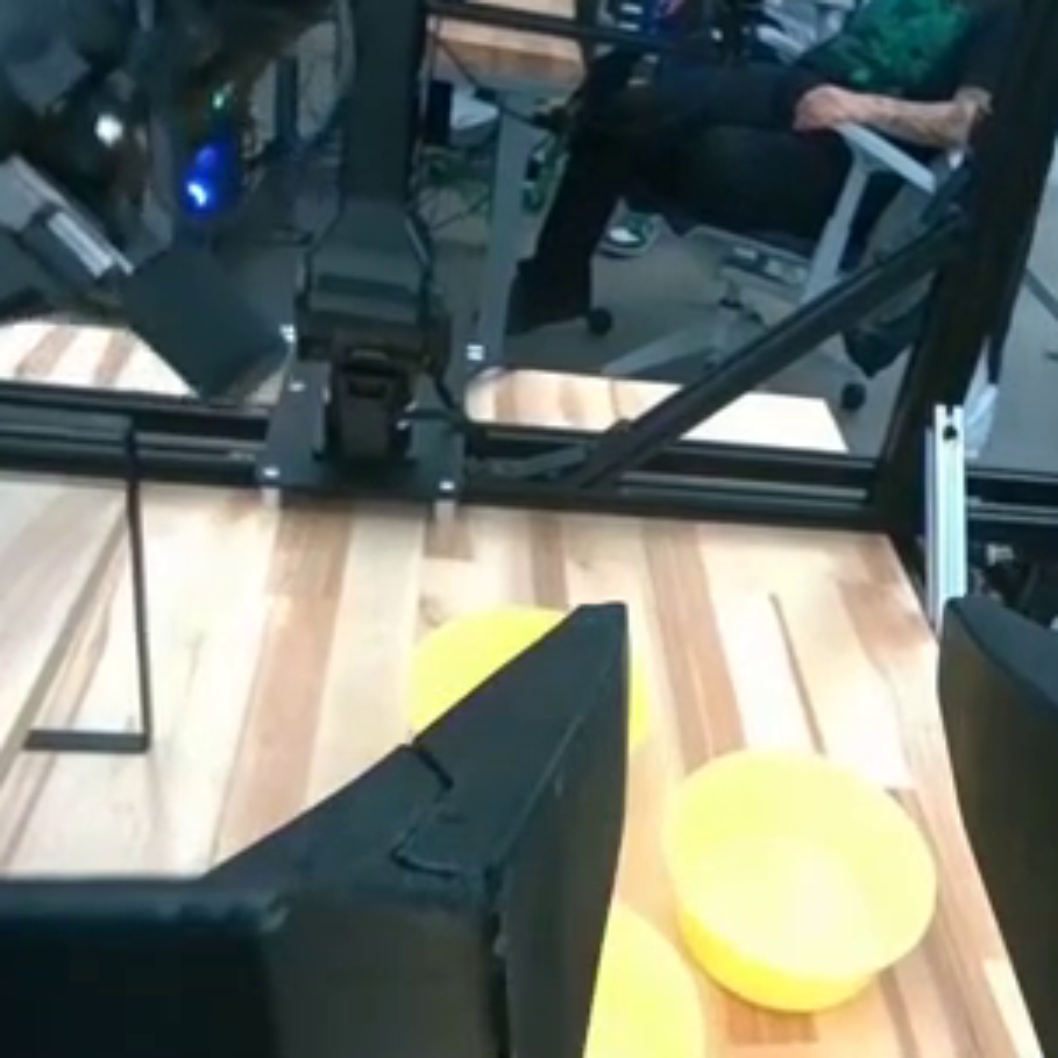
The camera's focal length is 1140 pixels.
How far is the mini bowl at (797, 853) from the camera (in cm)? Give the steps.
True size ≈ 11.5 cm
Edges: (799, 755), (799, 1010)
Size in the image = 1010 - 755 = 255 px
Distance from the camera = focal length * true size / size in the image = 1140 * 11.5 / 255 = 51.4 cm
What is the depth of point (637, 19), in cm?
207.0
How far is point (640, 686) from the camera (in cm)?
62.6
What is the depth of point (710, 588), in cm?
71.2
